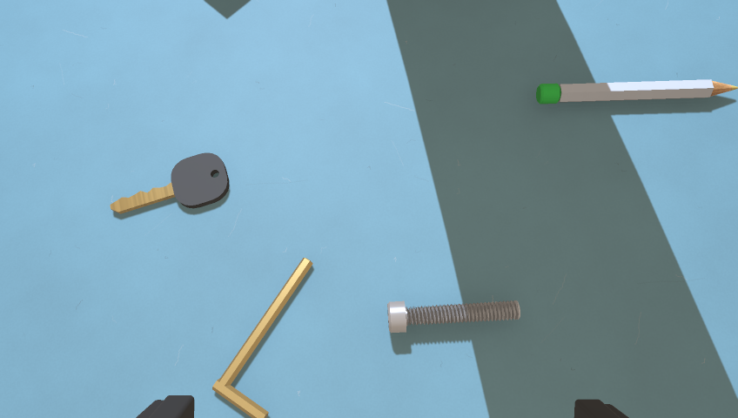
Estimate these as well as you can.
<question>So how far is the bolt near (449, 313) from the pencil near (629, 91)? [centimetres] No need to be exact. Number only.</question>
<answer>14</answer>
<question>If you measured from the camera, would the hex key near (252, 343) or the pencil near (629, 91) be closer?</question>
<answer>hex key</answer>
<question>Tell me how far into the scene the bolt near (449, 313) sits, measured from the camera. [centimetres] No need to be exact. Number only.</question>
<answer>21</answer>
<question>what depth is the spot at pixel (442, 196) at
[centimetres] No need to be exact. Number only.</question>
<answer>24</answer>
<question>For this image, determine the depth of the spot at pixel (5, 6). [centimetres] No need to be exact. Number only.</question>
<answer>28</answer>
<question>From the camera, how far is the spot at pixel (617, 292)? [centimetres] No need to be exact. Number only.</question>
<answer>22</answer>
<question>Estimate depth: the spot at pixel (345, 369). [centimetres] No need to be exact. Number only.</question>
<answer>21</answer>
<question>i need the depth for the spot at pixel (680, 111)
[centimetres] No need to be exact. Number only.</question>
<answer>25</answer>
